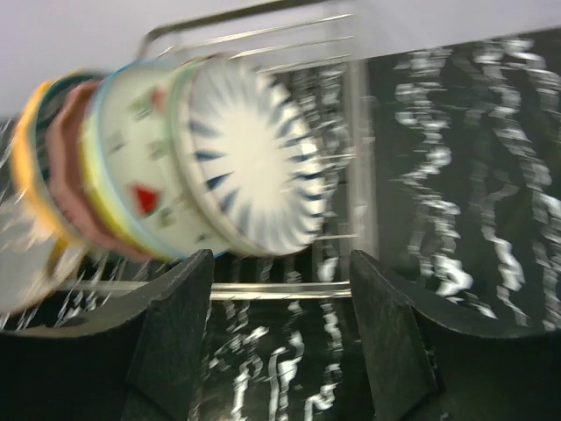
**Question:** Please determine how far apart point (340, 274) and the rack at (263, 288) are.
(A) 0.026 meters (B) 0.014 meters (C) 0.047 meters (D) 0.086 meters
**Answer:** (D) 0.086 meters

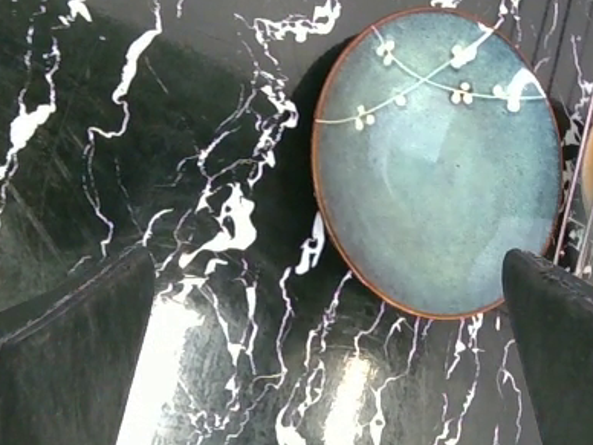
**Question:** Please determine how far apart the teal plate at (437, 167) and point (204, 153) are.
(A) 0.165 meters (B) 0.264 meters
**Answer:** (A) 0.165 meters

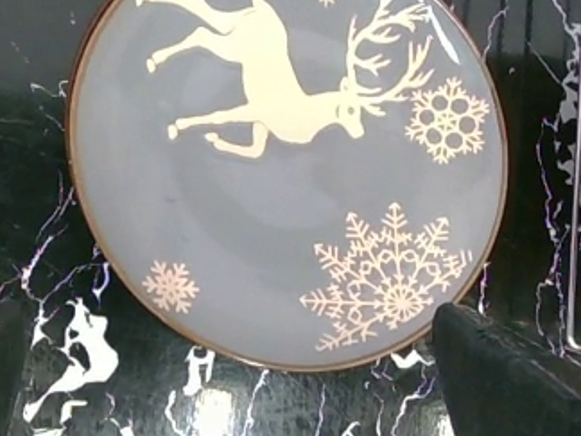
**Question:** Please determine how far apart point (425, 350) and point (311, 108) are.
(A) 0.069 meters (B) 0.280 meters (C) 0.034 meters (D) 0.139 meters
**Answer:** (D) 0.139 meters

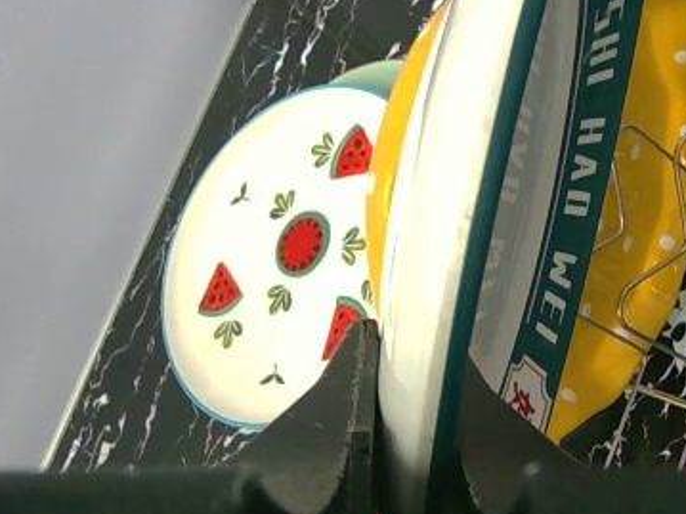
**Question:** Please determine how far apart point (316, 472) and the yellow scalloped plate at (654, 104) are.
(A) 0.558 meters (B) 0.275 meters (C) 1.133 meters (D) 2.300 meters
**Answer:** (B) 0.275 meters

